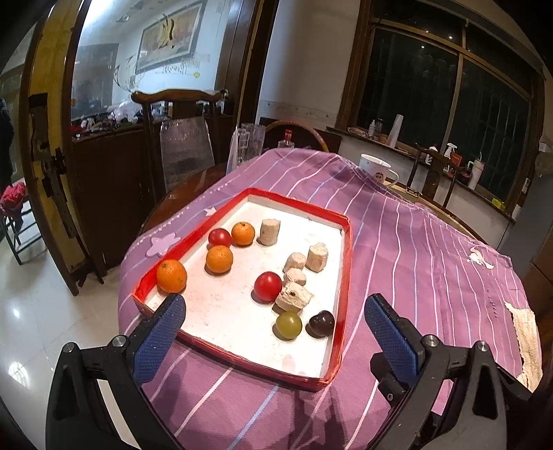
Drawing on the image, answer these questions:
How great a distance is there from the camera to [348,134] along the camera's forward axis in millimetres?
1549

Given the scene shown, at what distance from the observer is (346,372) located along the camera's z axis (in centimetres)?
17.0

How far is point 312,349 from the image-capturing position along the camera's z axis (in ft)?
0.621

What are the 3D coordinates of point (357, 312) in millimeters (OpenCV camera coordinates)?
(101, 99, 235)

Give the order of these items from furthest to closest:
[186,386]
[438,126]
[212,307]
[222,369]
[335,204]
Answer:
1. [438,126]
2. [335,204]
3. [212,307]
4. [222,369]
5. [186,386]

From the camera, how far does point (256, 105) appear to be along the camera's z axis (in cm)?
162.3

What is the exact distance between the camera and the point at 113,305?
2.953 feet

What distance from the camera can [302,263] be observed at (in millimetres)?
260

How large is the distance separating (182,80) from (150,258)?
1376mm

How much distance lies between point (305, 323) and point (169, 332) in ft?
0.537

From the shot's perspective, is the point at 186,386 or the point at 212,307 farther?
the point at 212,307

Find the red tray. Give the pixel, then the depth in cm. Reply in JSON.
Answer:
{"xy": [242, 363], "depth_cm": 15.0}

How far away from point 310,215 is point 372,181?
32.3cm

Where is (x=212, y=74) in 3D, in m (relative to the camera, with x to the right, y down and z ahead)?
(-0.493, -1.235, 1.270)

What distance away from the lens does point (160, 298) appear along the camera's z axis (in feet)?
0.671

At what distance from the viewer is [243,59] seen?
1.213 meters

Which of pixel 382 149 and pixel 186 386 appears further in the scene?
pixel 382 149

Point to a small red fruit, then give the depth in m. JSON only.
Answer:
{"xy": [219, 237], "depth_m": 0.276}

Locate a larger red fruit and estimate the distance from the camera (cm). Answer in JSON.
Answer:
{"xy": [268, 286], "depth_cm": 21.9}

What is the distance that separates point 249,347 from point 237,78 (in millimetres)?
1744
